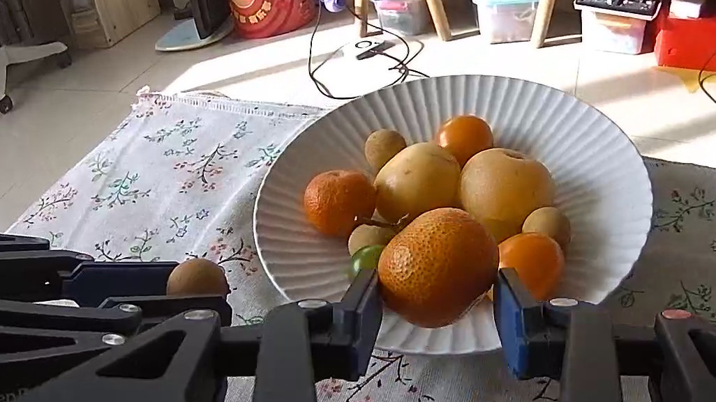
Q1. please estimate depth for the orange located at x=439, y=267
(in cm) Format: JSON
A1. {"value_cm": 13.0}

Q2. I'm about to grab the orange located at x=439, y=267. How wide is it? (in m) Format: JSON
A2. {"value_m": 0.033}

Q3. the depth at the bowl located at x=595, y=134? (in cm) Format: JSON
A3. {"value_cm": 29.4}

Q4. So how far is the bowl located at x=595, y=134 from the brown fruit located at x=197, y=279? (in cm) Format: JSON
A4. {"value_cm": 22.4}

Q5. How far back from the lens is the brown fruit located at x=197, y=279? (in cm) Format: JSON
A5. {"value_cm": 18.1}

